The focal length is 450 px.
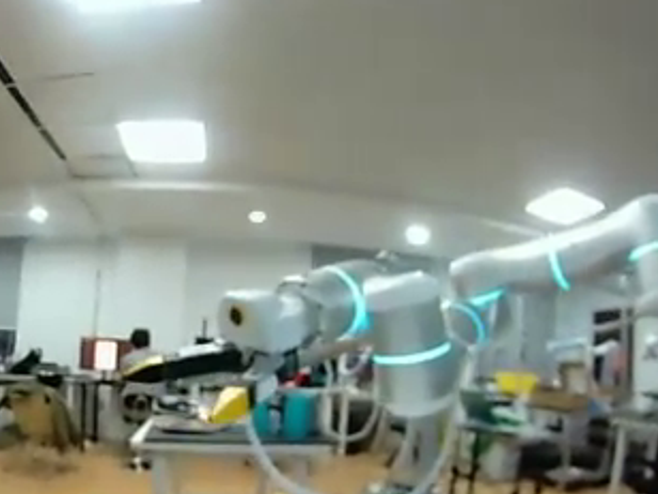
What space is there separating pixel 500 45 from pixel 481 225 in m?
2.866

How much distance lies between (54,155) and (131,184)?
79.0cm

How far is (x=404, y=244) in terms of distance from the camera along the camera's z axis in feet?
17.762

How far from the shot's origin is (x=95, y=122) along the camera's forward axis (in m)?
2.806

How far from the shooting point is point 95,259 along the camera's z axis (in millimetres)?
4615

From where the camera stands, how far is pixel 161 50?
2.207 meters

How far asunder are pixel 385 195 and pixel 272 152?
1.248 m

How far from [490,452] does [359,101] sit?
322.3 centimetres

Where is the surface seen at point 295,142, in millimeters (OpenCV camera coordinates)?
(-221, -800, 3391)

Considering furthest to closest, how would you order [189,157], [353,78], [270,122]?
[189,157] > [270,122] > [353,78]

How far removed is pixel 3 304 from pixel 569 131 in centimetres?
573.5

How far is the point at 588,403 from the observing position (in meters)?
3.670

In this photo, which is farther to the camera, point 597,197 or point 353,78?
point 597,197

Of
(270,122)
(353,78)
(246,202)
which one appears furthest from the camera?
(246,202)

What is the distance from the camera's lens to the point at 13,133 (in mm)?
2685

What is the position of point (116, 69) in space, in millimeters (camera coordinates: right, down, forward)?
(-1125, -1094, 2283)

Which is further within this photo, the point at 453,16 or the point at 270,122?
the point at 270,122

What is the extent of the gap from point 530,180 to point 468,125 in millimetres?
1080

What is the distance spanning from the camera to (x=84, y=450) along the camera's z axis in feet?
12.206

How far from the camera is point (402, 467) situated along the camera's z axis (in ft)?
7.271

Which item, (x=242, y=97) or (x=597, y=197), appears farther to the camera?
(x=597, y=197)

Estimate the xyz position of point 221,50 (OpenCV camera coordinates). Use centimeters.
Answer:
(-51.3, -110.3, 227.9)

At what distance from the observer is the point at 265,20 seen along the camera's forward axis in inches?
81.65
